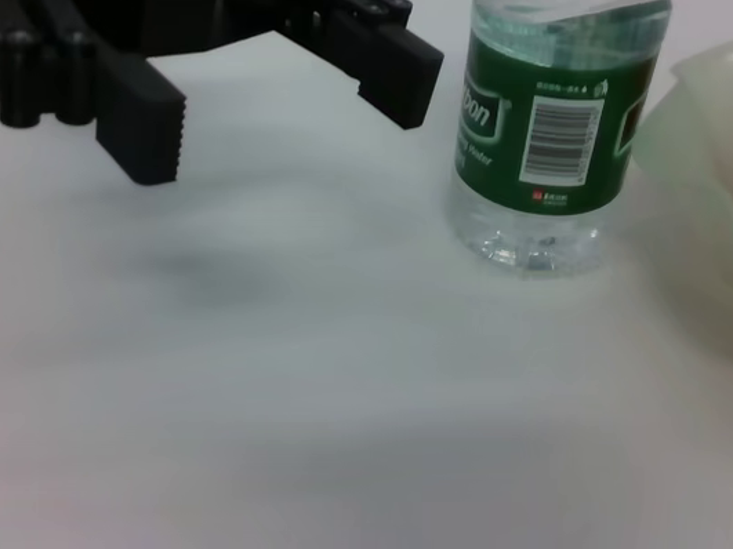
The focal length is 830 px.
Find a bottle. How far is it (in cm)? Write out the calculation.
Location: (559, 122)
Endpoints: (468, 63), (646, 86)
Span in pixels = √((646 - 468)² + (86 - 63)²) = 179 px
Physical span ≈ 5.5 cm
Distance = focal length · physical span / span in pixels = 830 · 5.5 / 179 = 25.5 cm
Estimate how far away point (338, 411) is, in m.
0.25
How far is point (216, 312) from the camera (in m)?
0.28
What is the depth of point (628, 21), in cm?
24.3
